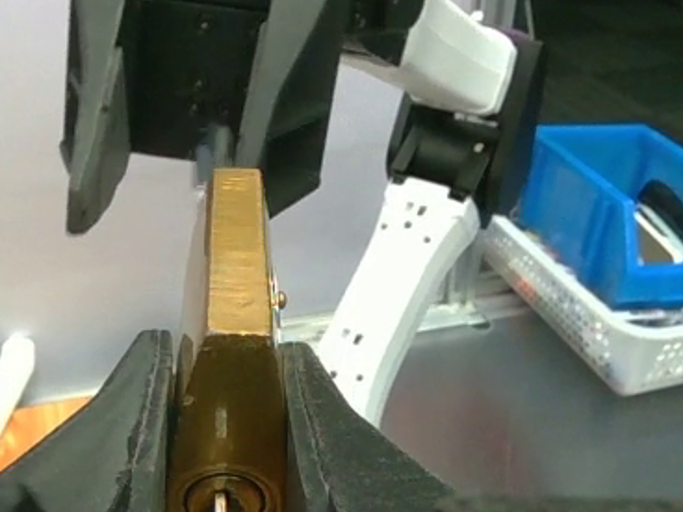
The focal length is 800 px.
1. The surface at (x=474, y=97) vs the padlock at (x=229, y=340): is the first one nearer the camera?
Nope
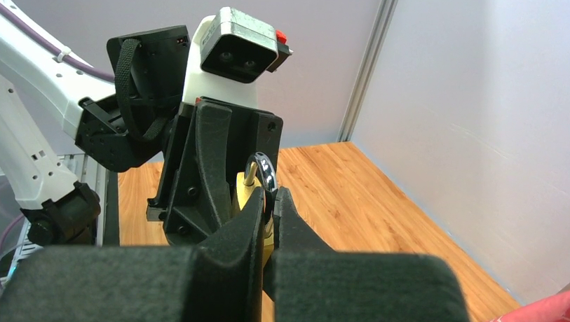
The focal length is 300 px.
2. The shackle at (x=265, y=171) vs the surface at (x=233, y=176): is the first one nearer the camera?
Yep
